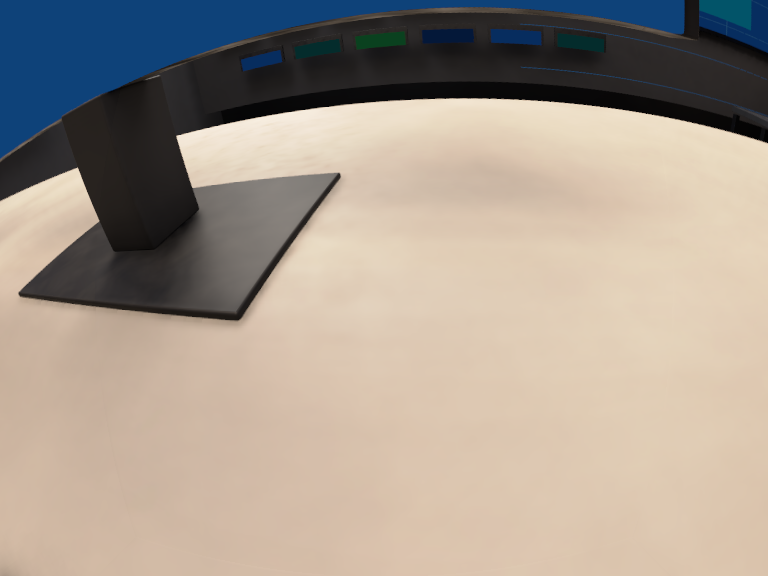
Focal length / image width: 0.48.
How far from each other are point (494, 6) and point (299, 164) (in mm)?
293

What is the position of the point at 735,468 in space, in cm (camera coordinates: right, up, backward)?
(13.2, -6.8, -8.0)

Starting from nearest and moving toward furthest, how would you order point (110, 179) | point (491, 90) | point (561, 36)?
point (110, 179) < point (561, 36) < point (491, 90)

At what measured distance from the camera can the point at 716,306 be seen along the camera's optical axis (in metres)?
0.15

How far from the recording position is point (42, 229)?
408 mm

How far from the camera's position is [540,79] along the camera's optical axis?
3547 millimetres

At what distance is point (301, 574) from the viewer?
0.276ft

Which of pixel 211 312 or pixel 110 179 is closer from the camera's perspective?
pixel 211 312

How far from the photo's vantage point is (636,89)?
3276 mm

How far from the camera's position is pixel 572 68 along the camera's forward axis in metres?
3.36

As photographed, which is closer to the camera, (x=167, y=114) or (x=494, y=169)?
(x=167, y=114)

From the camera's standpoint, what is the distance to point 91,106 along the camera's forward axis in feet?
0.59

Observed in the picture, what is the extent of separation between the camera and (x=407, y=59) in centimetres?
371.6

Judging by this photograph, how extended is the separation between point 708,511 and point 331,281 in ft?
0.67

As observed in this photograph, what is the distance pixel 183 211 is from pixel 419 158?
23.2 cm

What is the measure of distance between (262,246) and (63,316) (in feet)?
0.57

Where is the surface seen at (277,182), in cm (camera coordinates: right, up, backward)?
(-10.2, 10.1, -33.1)

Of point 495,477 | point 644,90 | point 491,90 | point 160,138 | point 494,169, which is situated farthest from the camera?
point 491,90

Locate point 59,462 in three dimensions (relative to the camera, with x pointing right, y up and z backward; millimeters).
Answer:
(-152, -82, -110)

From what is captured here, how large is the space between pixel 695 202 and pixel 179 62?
0.43m

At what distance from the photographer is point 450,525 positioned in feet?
0.31

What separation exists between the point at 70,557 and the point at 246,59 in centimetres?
496.8

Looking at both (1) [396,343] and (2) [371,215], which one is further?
(2) [371,215]
